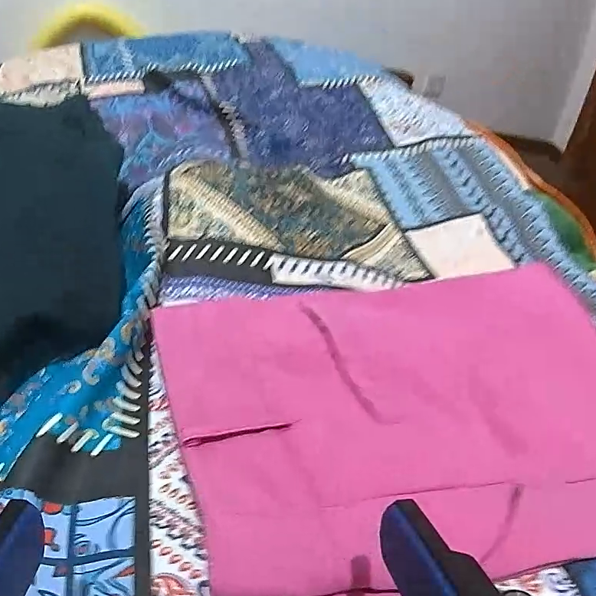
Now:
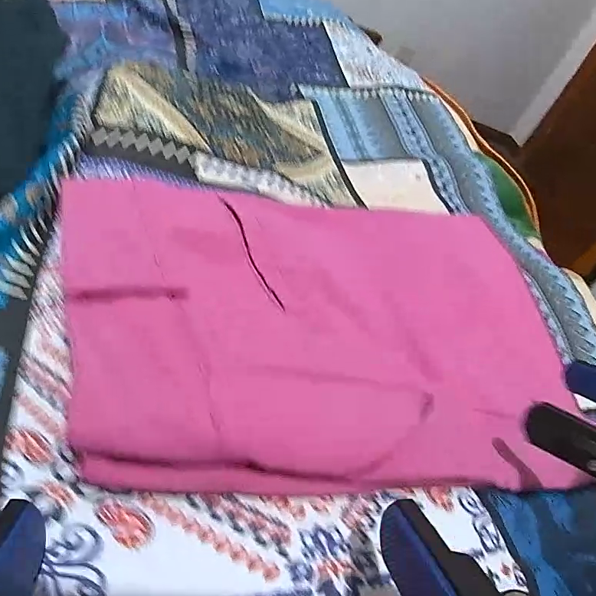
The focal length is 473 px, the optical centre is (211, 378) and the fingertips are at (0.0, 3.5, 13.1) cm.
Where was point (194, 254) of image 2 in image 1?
[288, 375]
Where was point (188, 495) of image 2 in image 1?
out of view
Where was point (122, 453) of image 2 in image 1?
[259, 594]
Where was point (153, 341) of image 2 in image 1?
[268, 477]
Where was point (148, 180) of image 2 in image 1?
[230, 296]
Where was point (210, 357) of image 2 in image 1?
[321, 484]
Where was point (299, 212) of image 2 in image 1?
[376, 300]
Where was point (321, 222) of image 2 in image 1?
[398, 307]
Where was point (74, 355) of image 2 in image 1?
[200, 500]
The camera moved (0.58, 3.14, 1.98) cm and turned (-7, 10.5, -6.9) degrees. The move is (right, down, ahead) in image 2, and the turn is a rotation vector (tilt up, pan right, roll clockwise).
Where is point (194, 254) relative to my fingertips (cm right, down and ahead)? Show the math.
Same point in image 1: (288, 375)
Lens distortion: small
With the camera's turn undone = (288, 375) rotated by (7, -10.5, 6.9) degrees = (204, 321)
Shift in y = 321 - 254 = 67 px
Pixels from centre = 321 - 378 = -57 px
Depth = (focal length * move down - pixels from centre * move ahead) / shift = (473 * 3.14 - (-57) * 1.98) / 67 = (1485.22 - (-112.86)) / 67 = 1598.08 / 67 = 23.9 cm
Right of the camera = (x - centre x) * depth / focal length = (194 - 211) * 23.9 / 473 = -0.9 cm
Down from the camera = (y - centre y) * depth / focal length = (254 - 378) * 23.9 / 473 = -6.3 cm
From the fingertips = (right, down, depth) - fingertips = (-0.9, -6.3, 23.9) - (0.0, 3.5, 13.1) = (-0.9, -9.8, 10.8) cm
Between the fingers? no
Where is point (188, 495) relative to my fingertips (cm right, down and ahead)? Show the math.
Same point in image 1: out of view, so can't triangulate
Depth by eye ≈ 13.5 cm
Right of the camera = (x - centre x) * depth / focal length = (188 - 211) * 13.5 / 473 = -0.7 cm
Down from the camera = (y - centre y) * depth / focal length = (495 - 378) * 13.5 / 473 = 3.3 cm
From the fingertips = (right, down, depth) - fingertips = (-0.7, 3.3, 13.5) - (0.0, 3.5, 13.1) = (-0.7, -0.2, 0.4) cm
Between the fingers? yes
